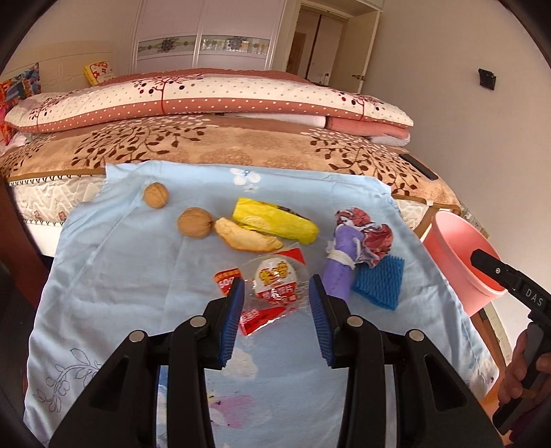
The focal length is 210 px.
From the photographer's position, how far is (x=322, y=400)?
119 millimetres

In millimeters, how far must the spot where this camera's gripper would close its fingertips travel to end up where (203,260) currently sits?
103

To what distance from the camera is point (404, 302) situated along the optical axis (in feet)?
0.662

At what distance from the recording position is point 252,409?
10.8 centimetres

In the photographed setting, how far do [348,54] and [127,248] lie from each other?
10.952ft

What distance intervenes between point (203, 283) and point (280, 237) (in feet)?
0.343

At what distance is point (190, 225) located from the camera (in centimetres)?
20.4

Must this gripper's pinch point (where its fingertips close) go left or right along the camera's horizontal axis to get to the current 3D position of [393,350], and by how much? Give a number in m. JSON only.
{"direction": "right", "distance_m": 0.044}

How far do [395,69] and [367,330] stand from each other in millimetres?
2469

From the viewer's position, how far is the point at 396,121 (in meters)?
0.586

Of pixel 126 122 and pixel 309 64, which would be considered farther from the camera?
pixel 309 64

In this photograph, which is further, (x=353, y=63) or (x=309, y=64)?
(x=309, y=64)

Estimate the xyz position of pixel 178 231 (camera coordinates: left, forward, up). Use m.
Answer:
(0.111, 0.223, -0.005)

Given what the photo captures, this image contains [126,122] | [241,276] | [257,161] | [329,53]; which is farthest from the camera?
[329,53]

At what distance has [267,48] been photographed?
1.773 meters

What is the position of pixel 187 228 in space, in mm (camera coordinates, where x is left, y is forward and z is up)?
(91, 205, -1)

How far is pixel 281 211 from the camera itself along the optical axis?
0.230m

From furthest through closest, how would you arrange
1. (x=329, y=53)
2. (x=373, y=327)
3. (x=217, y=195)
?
(x=329, y=53), (x=217, y=195), (x=373, y=327)

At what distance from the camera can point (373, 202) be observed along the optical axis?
354 mm

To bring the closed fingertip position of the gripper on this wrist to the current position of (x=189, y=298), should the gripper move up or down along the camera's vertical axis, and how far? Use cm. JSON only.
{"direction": "down", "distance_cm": 2.8}

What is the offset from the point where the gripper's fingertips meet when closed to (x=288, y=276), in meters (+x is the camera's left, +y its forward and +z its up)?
(-0.011, 0.048, -0.007)

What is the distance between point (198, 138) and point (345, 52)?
3137 millimetres

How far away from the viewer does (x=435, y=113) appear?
1.155 meters

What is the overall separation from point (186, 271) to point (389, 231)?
0.233m

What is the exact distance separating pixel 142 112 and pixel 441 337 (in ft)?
2.645

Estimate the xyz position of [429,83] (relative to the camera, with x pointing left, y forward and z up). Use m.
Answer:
(-1.293, 1.123, 1.213)

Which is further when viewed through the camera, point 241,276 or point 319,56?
point 319,56
